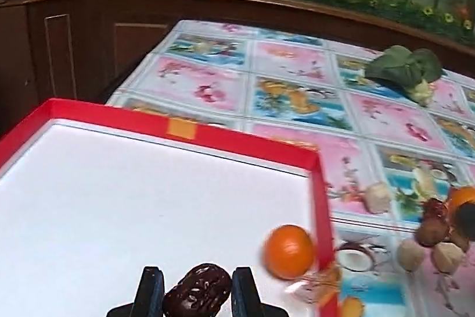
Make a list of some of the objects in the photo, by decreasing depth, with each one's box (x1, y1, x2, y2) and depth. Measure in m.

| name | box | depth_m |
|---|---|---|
| green leafy vegetable | [365, 45, 442, 106] | 0.491 |
| brown round nut | [414, 217, 449, 248] | 0.252 |
| orange fruit | [263, 225, 315, 280] | 0.212 |

